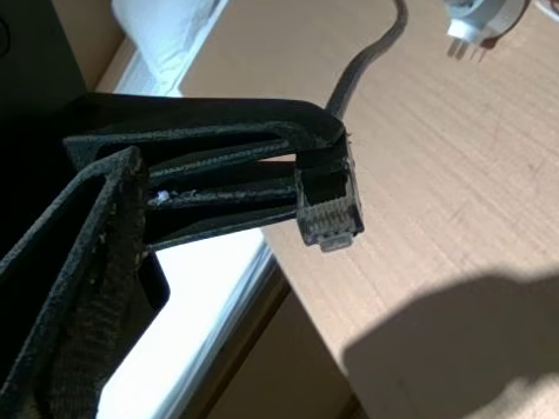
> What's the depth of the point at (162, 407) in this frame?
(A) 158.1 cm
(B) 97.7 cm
(A)
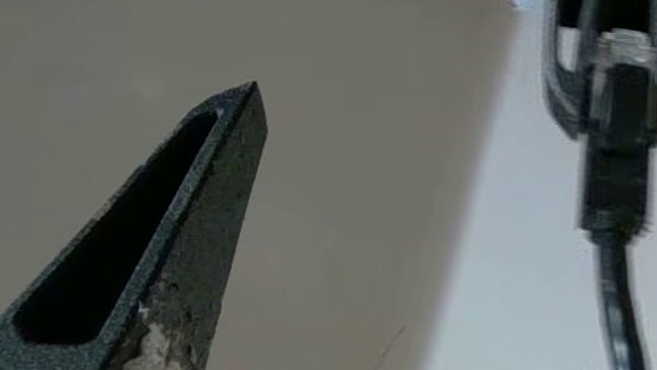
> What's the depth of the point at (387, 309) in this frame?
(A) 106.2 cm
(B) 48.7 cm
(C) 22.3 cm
(B)
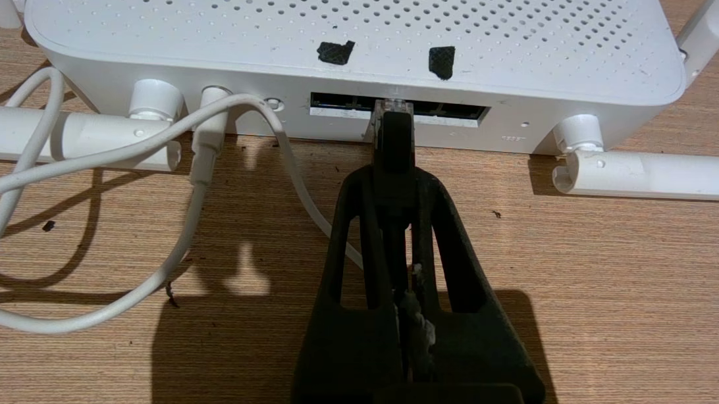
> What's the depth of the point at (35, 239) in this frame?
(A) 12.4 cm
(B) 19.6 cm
(A)
